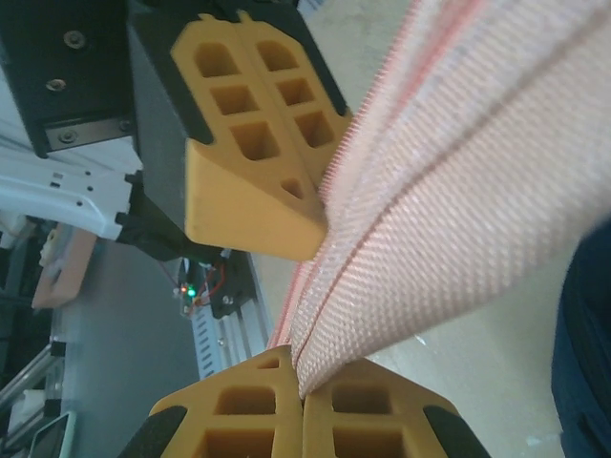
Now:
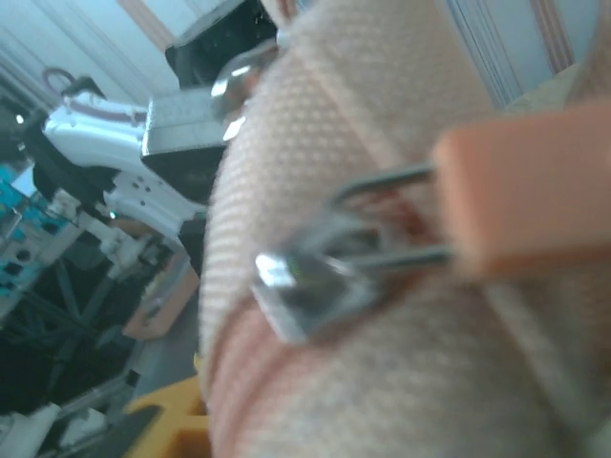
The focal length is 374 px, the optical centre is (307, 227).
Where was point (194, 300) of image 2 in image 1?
[98, 250]
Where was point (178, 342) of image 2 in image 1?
[94, 299]
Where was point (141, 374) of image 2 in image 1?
[67, 341]
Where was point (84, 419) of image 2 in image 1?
[22, 401]
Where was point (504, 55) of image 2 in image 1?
out of view
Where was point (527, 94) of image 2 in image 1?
out of view
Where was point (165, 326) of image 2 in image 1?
[76, 287]
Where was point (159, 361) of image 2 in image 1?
[81, 323]
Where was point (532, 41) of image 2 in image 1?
out of view
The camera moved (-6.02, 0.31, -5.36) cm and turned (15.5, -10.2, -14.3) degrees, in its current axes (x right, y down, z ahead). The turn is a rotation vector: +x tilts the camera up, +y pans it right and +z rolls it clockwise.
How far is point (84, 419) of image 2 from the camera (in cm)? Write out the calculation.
Same point in image 1: (22, 401)
Lens distortion: small
Without the rotation = (22, 401) rotated by (-15.5, 10.2, 14.3) degrees = (39, 435)
Shift in x = 39 - 84 = -45 px
Pixels from centre = 39 - 307 = -268 px
Depth = (focal length * move right - pixels from centre * move ahead) / shift = (374 * (-6.02) - (-268) * (-5.36)) / (-45) = (-2251.48 - 1436.48) / (-45) = -3687.96 / (-45) = 82.0 cm
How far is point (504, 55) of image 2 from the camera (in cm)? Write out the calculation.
Same point in image 1: out of view, so can't triangulate
Depth ~ 58.4 cm
